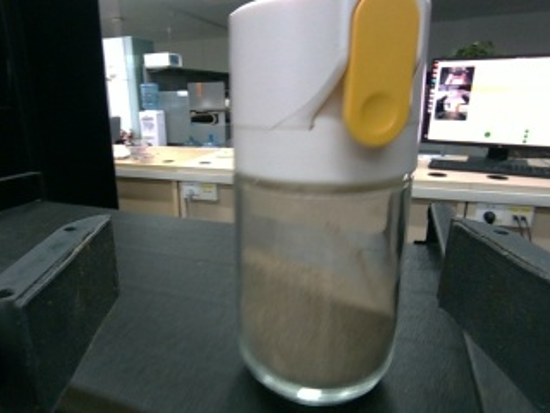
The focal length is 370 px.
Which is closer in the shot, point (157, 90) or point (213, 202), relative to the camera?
point (213, 202)

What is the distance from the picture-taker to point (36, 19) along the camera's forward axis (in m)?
1.189

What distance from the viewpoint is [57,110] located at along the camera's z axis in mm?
1260

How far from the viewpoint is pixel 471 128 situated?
149.4 centimetres

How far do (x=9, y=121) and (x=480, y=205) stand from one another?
5.153 feet

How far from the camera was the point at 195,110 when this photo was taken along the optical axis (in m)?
5.157

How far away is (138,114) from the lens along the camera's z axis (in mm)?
4608

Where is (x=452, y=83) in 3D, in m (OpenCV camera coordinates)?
(0.670, -0.466, 1.475)

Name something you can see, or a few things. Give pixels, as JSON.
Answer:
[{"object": "jar", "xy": [320, 207]}]

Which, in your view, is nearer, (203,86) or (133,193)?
(133,193)

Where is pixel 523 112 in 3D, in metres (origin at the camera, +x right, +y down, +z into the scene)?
(0.900, -0.342, 1.440)

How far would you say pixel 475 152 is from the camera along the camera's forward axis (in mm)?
1603

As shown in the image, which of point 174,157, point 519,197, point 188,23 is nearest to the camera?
point 519,197

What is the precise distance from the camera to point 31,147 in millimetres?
1253

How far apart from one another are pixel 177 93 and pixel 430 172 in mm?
4193

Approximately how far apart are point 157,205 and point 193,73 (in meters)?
4.011

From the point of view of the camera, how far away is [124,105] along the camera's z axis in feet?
14.645

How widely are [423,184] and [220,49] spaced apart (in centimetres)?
569.5
